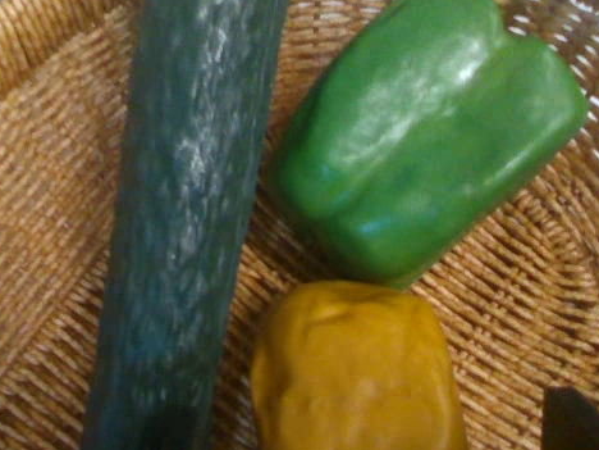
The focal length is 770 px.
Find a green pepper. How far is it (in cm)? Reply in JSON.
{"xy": [417, 127], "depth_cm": 20.8}
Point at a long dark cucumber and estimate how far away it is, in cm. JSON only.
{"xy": [182, 228], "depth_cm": 18.8}
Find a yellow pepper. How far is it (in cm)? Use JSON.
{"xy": [360, 410], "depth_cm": 19.1}
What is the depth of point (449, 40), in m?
0.208
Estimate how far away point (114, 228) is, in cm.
19.7
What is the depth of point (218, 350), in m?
0.200
